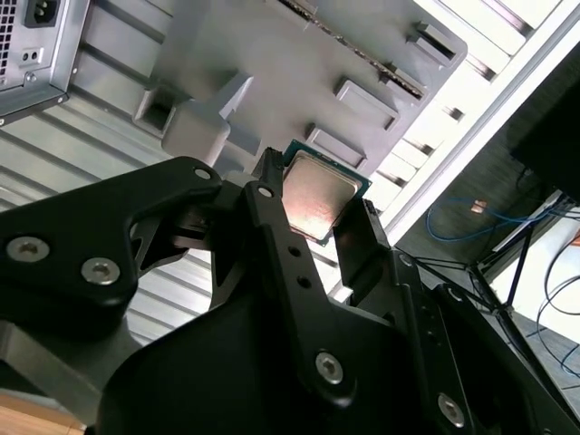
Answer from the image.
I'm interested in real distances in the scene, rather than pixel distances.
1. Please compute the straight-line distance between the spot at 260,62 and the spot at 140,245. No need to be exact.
It's about 250 mm.
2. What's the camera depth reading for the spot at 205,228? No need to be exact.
The depth is 107 mm.
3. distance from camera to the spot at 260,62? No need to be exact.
I'd estimate 300 mm.
